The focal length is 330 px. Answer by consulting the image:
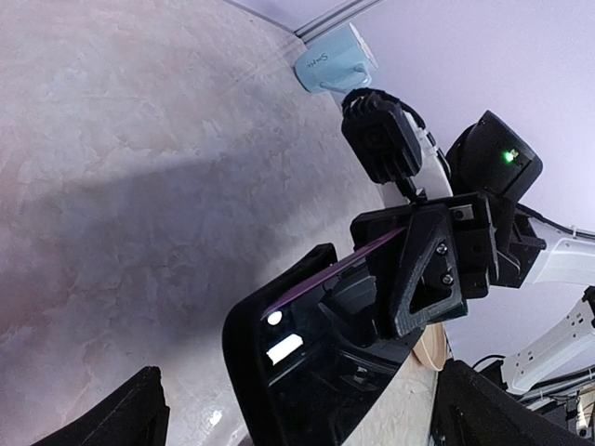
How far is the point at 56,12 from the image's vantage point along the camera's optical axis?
0.15 m

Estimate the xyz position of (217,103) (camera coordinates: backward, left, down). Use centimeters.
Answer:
(-27.4, 7.3, -10.7)

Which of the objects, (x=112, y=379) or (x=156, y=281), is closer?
(x=112, y=379)

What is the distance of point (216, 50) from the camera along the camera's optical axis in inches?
11.98

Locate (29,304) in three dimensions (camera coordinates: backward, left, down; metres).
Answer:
(-0.105, 0.116, 0.035)

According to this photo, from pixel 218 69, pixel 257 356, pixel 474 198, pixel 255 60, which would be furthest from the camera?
pixel 255 60

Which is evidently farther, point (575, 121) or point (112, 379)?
point (575, 121)

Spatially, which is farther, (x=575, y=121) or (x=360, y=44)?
(x=575, y=121)

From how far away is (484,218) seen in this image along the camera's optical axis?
186mm

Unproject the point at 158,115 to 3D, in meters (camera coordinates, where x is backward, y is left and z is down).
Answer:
(-0.210, 0.099, -0.077)

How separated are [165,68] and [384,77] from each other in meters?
0.51

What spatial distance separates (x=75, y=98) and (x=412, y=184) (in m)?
0.22

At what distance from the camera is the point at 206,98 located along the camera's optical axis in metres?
0.27

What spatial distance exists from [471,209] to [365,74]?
30.3cm

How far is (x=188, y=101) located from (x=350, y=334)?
0.21m

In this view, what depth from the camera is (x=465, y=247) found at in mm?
190

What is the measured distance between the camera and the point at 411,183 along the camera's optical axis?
20.5cm

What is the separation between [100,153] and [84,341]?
4.05 inches

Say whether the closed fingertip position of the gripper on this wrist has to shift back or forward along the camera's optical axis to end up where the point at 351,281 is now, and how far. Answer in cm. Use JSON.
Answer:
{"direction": "forward", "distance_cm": 3.7}

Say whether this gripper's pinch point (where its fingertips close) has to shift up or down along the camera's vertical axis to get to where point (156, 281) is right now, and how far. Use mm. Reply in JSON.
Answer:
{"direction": "up", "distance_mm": 19}

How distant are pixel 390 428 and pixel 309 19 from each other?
0.72m

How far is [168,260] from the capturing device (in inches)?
7.08

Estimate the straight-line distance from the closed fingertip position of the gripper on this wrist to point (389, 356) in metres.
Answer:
0.07

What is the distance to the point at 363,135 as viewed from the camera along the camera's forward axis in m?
0.18

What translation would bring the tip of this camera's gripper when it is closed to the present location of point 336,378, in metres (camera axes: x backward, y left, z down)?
(-0.017, -0.013, 0.006)

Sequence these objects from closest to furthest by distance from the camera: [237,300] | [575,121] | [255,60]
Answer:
[237,300] < [255,60] < [575,121]

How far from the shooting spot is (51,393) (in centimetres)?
9.8
